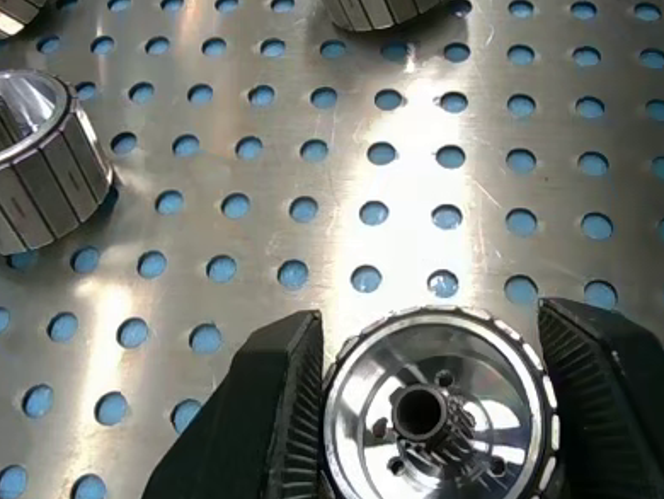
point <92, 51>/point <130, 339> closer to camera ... point <130, 339>
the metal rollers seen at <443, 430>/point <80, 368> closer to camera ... metal rollers seen at <443, 430>
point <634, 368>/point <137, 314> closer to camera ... point <634, 368>
